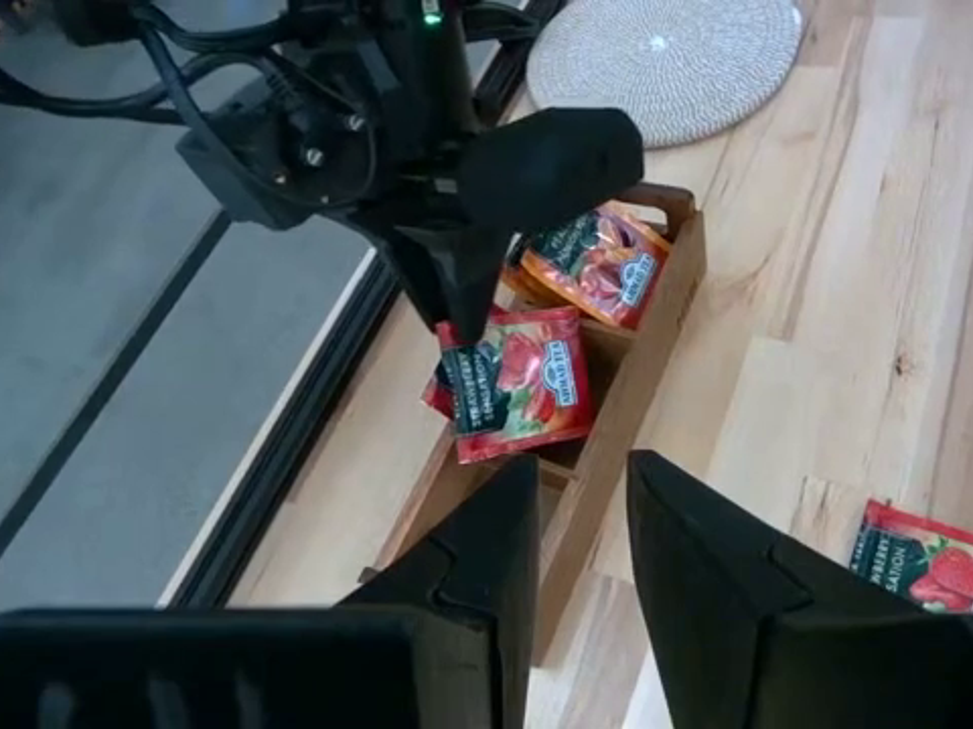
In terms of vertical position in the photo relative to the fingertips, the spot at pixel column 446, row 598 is further down.
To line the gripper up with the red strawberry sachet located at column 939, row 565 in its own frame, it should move 166 mm to the right and 118 mm down.
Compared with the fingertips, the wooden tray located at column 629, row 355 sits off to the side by 39 mm to the right.
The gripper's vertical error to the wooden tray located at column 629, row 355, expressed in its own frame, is 47 mm down.
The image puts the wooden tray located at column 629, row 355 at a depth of 320 mm.
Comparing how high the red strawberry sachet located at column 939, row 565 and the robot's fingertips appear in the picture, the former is lower.
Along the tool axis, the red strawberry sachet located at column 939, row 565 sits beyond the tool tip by 137 mm.
